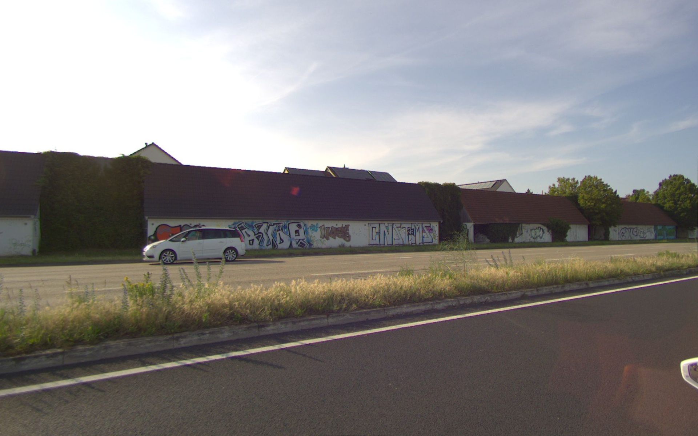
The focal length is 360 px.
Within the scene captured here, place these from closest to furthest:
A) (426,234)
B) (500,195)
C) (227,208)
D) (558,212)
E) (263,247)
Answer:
(263,247) → (227,208) → (426,234) → (500,195) → (558,212)

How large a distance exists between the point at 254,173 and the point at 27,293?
2423 centimetres

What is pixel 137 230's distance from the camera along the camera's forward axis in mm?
26046

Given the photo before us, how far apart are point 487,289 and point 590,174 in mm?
58403

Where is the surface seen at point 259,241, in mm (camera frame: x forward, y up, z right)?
(28507, -1629, -7381)

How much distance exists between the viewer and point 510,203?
46.5 metres

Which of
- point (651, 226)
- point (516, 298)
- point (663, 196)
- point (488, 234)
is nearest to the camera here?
point (516, 298)

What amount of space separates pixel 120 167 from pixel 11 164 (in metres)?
5.77

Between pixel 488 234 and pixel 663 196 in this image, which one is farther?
pixel 663 196

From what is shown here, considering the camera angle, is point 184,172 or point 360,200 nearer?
point 184,172

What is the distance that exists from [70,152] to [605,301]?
3064 cm

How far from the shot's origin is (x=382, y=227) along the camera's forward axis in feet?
114

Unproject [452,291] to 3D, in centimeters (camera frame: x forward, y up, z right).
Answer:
(674, -129, 191)

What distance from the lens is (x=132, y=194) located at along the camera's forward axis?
85.2 ft

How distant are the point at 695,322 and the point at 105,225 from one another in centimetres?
2963

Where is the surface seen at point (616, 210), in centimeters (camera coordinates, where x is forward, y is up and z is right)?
(5258, 144, 3884)

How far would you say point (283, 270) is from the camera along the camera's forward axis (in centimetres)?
1184

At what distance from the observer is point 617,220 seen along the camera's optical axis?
189 ft

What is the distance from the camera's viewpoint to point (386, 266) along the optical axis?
1232 cm

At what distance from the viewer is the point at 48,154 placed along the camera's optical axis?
78.2 feet

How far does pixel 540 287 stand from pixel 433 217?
3042 centimetres

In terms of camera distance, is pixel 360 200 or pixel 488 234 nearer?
pixel 360 200

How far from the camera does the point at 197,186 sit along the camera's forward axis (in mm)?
27550
